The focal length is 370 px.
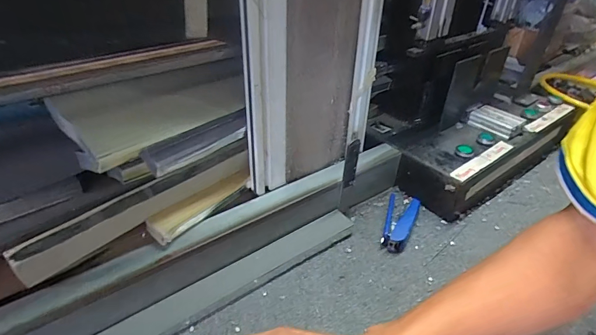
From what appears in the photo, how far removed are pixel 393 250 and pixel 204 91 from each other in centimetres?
34.7

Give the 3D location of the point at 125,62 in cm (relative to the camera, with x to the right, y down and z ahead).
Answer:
(-17.1, -10.4, 36.3)

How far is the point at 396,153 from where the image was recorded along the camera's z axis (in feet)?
2.027

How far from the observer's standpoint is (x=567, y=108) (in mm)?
781

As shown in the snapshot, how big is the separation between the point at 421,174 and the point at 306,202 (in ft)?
0.696

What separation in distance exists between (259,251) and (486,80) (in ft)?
1.813

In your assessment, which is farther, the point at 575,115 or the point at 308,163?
the point at 575,115

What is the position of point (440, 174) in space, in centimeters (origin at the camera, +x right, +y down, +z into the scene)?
(22.6, 1.1, 58.2)

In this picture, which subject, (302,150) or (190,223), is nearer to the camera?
(190,223)

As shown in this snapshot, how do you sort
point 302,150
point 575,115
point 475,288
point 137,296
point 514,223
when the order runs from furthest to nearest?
point 575,115
point 514,223
point 302,150
point 137,296
point 475,288

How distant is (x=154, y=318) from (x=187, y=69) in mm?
288

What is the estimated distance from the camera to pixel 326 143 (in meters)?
0.556

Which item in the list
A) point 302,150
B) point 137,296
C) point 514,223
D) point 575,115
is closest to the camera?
point 137,296

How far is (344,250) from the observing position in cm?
53.4

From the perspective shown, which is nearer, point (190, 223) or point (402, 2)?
point (190, 223)

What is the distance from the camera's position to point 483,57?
2.181 feet

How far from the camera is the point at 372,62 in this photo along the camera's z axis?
542 millimetres

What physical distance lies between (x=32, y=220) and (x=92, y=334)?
135 millimetres

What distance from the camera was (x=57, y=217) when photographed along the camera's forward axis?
0.386 meters

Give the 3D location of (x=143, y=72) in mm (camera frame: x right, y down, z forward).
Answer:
(-161, -100, 382)

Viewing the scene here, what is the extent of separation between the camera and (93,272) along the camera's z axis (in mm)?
392

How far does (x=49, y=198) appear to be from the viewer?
15.34 inches

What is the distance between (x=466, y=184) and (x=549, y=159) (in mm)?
319
